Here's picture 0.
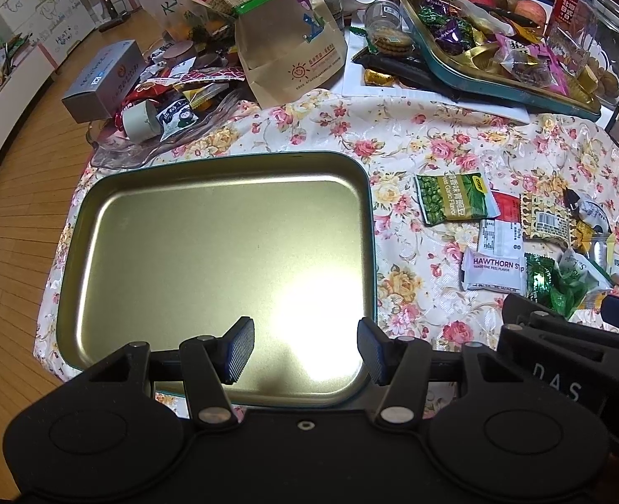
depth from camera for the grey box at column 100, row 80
28.5 centimeters.
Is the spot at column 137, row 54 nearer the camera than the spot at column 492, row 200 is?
No.
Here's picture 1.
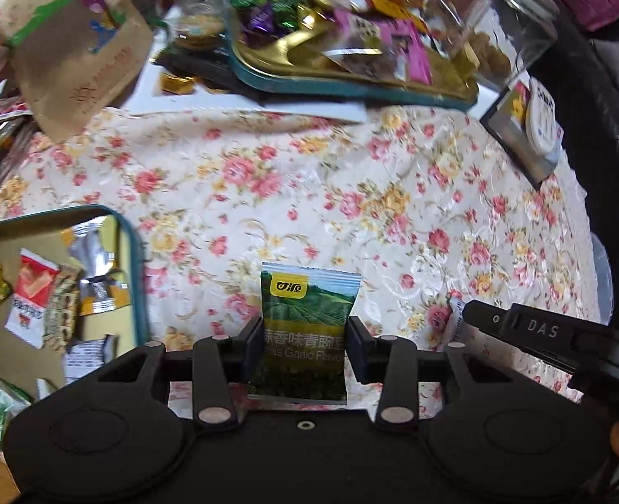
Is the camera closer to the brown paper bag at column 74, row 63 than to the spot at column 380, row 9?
Yes.
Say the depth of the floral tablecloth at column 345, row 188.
26.7 centimeters.
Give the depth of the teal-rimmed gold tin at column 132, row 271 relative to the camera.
19.0 centimeters.
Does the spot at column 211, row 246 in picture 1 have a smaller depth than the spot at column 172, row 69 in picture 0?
Yes.
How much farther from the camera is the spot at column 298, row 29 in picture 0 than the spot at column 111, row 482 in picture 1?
23.7 centimeters.
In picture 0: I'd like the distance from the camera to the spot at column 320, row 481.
4.3 centimeters.
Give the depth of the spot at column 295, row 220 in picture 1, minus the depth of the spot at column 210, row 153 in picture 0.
-3.9 centimeters.
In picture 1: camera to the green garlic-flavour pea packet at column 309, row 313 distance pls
13.8 centimeters.
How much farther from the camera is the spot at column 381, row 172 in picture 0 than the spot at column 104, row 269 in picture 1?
7.9 centimeters.
